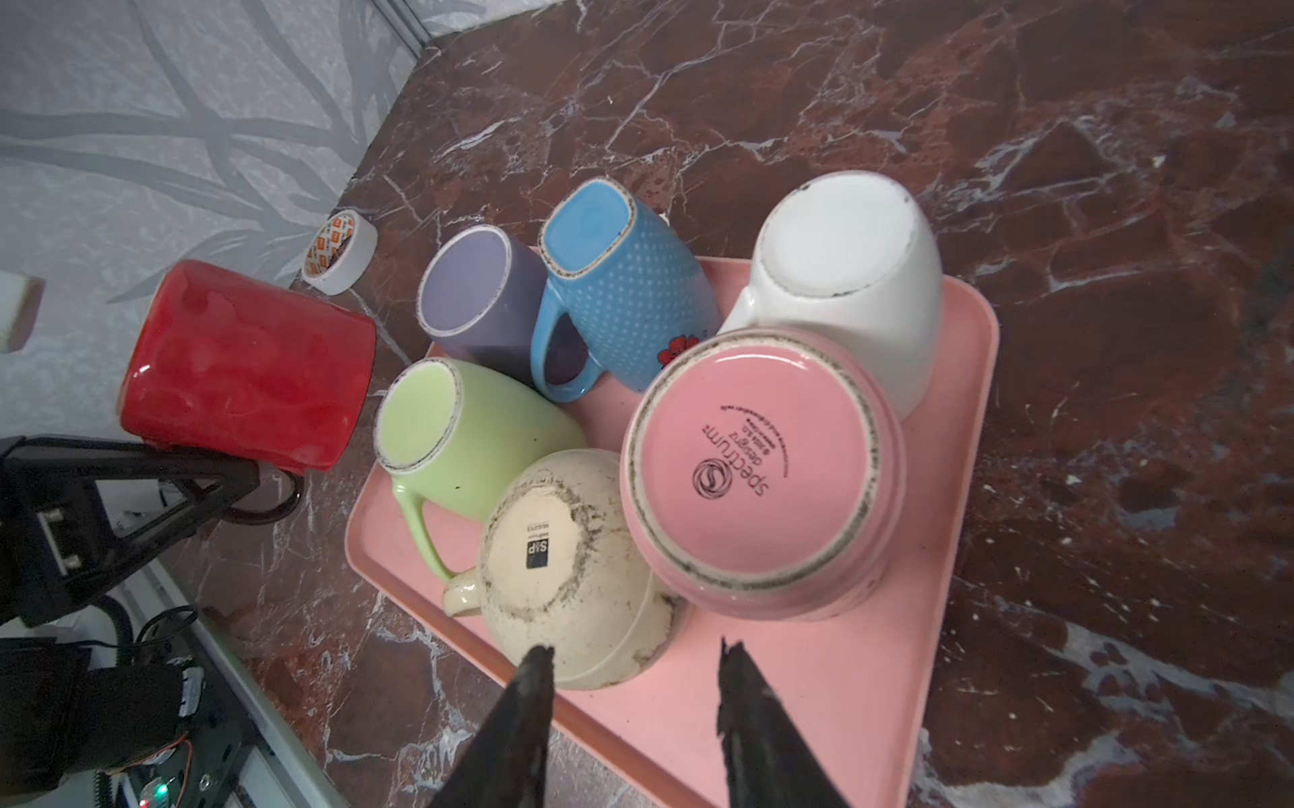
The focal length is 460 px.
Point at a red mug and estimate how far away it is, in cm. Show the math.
Pixel: (244, 365)
Opposite edges: (224, 451), (277, 288)
Size in the image = √((277 - 224)² + (451 - 288)²) = 171 px
Actual size ≈ 8.0 cm
Depth = focal length · actual size / size in the image = 460 · 8.0 / 171 = 21.5 cm
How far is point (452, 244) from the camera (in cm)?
29.3
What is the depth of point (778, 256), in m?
0.17
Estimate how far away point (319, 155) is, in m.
0.65
